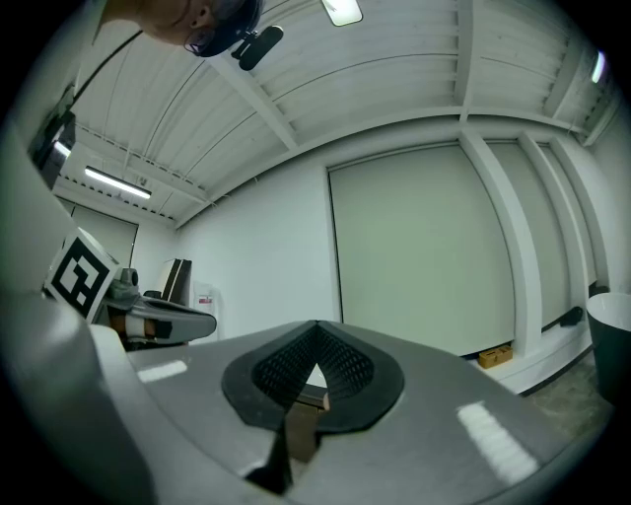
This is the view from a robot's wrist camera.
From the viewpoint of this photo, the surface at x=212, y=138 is 1.27 meters away.
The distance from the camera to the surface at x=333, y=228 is 1.39 meters.
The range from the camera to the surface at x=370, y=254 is 1.22 meters.
